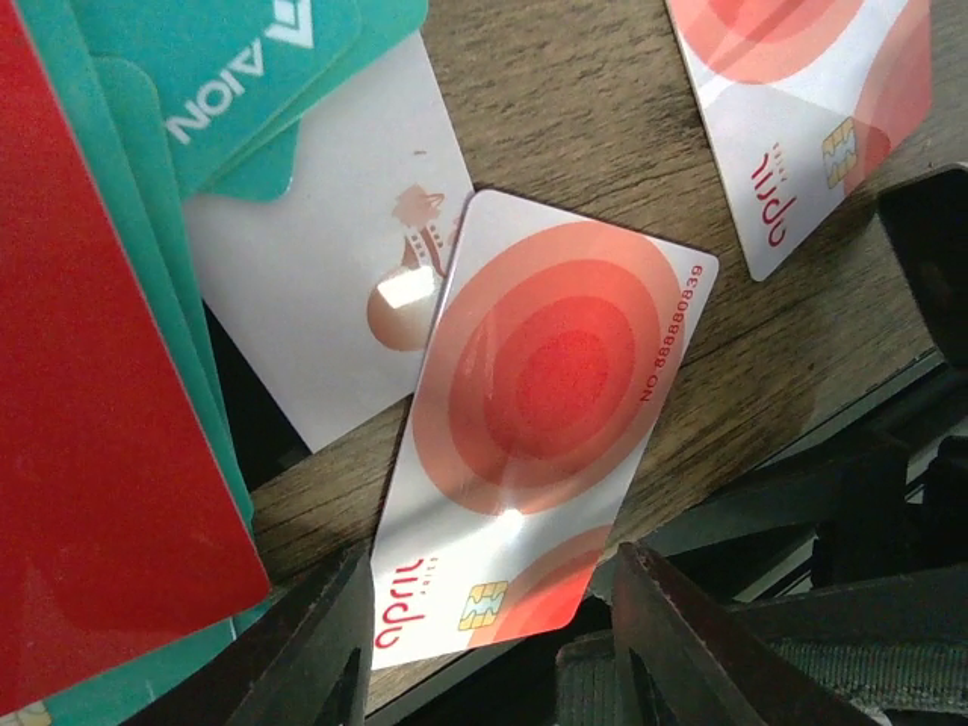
Turn the image a quarter turn anticlockwise: which of the red circle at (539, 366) or the white credit card at (811, 89) is then nearer the right-hand edge?

The red circle.

If paint floods the photo upward from the bottom, does the red circle stay clear of it longer than the white credit card at (811, 89)?

No.

For someone standing across from the camera and looking straight back at it, is the white credit card at (811, 89) to the left or right of the red circle?

Left.

Sweeping your eyes across the image from right to left, which do you reach first, the white credit card at (811, 89) or the red circle?

The white credit card.

